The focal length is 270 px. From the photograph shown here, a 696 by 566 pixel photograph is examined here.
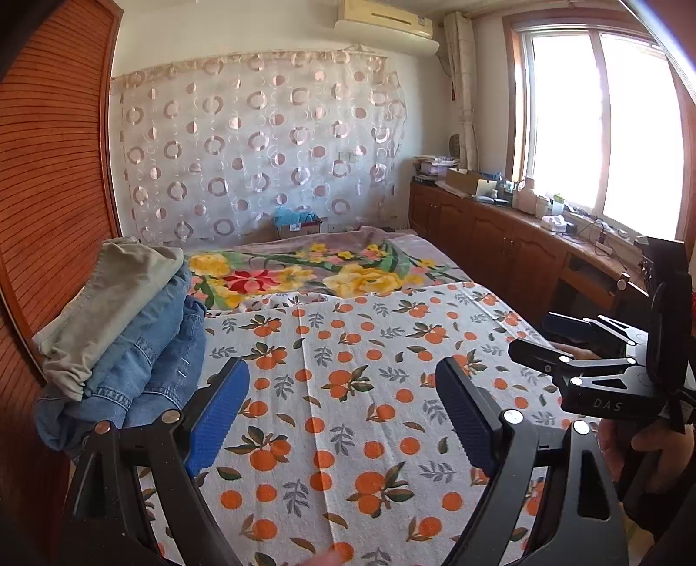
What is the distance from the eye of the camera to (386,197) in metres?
2.004

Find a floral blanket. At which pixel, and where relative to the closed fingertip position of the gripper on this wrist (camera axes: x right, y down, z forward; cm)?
[331,270], offset (-3.7, -12.3, 92.2)

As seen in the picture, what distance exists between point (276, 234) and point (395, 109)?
1.318m

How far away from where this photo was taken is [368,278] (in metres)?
1.008

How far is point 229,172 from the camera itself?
1569mm

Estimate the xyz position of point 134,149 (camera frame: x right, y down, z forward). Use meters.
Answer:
(-1.407, -0.981, 1.227)

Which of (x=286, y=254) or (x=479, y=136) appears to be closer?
(x=286, y=254)

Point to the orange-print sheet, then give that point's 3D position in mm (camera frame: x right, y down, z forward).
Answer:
(348,331), at (11, 52, 365)

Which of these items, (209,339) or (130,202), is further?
(130,202)

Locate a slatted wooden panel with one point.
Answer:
(52,174)

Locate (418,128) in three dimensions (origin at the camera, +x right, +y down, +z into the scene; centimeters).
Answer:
(62.0, -130.8, 179.3)

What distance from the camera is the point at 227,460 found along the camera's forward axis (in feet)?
0.645

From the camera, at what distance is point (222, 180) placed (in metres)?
1.579

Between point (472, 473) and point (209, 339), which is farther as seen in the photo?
point (209, 339)

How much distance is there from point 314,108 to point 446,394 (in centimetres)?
193.4

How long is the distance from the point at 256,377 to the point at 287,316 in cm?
12.1

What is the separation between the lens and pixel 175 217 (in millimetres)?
1576

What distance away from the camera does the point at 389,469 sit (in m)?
0.198

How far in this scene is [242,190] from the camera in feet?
5.454

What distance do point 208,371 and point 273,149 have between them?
170.0cm
